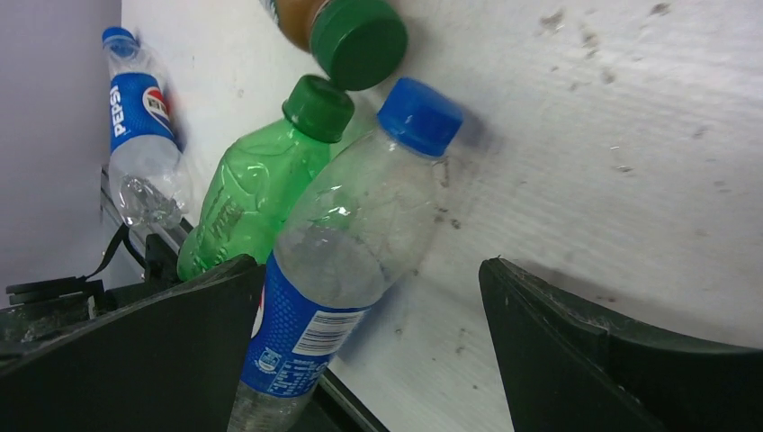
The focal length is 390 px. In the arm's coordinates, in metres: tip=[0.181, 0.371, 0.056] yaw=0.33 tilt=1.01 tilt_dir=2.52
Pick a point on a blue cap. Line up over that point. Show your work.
Blue cap: at (419, 116)
Going straight down, the gripper lands at: (440, 246)
Gap right in the picture ≈ 0.015 m, ignoring height (the point only appears left of the landing spot because of the viewpoint)
Gap up in the picture ≈ 0.055 m
Picture right, in the arm's axes = (cos(yaw), sin(yaw)) = (cos(0.33), sin(0.33)) = (0.946, 0.324)
Picture up, in the arm's axes = (-sin(yaw), cos(yaw)) = (-0.324, 0.946)
Move = gap right * picture right + gap up * picture up = 0.015 * (0.946, 0.324) + 0.055 * (-0.324, 0.946) = (-0.004, 0.057) m
Target = tip + move = (0.181, 0.371) + (-0.004, 0.057) = (0.177, 0.428) m
Length of the move = sqrt((-0.004)^2 + 0.057^2) = 0.057 m
Lined up before moving (within 0.02 m)? 0.057 >= 0.02, so no
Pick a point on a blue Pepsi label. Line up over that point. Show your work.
Blue Pepsi label: at (136, 99)
Going straight down, the gripper lands at: (440, 246)
Gap right in the picture ≈ -0.297 m
Gap up in the picture ≈ 0.101 m
Picture right, in the arm's axes = (cos(yaw), sin(yaw)) = (cos(0.33), sin(0.33)) = (0.946, 0.324)
Picture up, in the arm's axes = (-sin(yaw), cos(yaw)) = (-0.324, 0.946)
Move = gap right * picture right + gap up * picture up = -0.297 * (0.946, 0.324) + 0.101 * (-0.324, 0.946) = (-0.314, -0.001) m
Target = tip + move = (0.181, 0.371) + (-0.314, -0.001) = (-0.133, 0.370) m
Length of the move = sqrt((-0.314)^2 + (-0.001)^2) = 0.314 m
Lined up before moving (within 0.02 m)? 0.314 >= 0.02, so no
